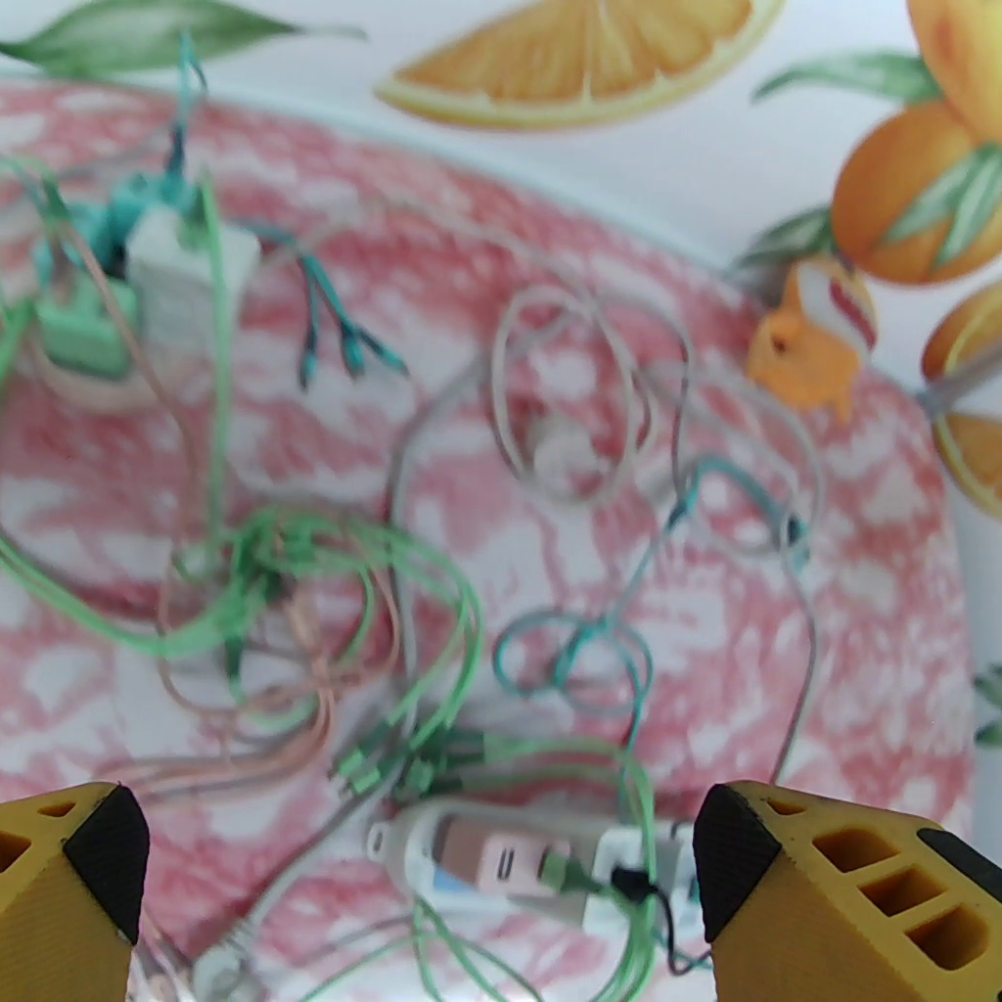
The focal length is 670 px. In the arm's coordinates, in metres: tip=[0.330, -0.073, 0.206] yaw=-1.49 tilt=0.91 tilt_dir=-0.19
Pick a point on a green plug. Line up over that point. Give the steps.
Green plug: at (557, 866)
Spot straight below the gripper: (237, 775)
Error right in the picture: about 0.107 m
Error up in the picture: about -0.037 m
Picture right, in the arm's axes = (cos(yaw), sin(yaw)) = (cos(-1.49), sin(-1.49)) = (0.081, -0.997)
Picture up, in the arm's axes = (-sin(yaw), cos(yaw)) = (0.997, 0.081)
Move = error right * picture right + error up * picture up = 0.107 * (0.081, -0.997) + (-0.037) * (0.997, 0.081) = (-0.028, -0.110) m
New position = tip + move = (0.330, -0.073) + (-0.028, -0.110) = (0.302, -0.183) m
Distance to move = sqrt((-0.028)^2 + (-0.110)^2) = 0.114 m
Lined up already (within 0.02 m)? 0.114 >= 0.02, so no
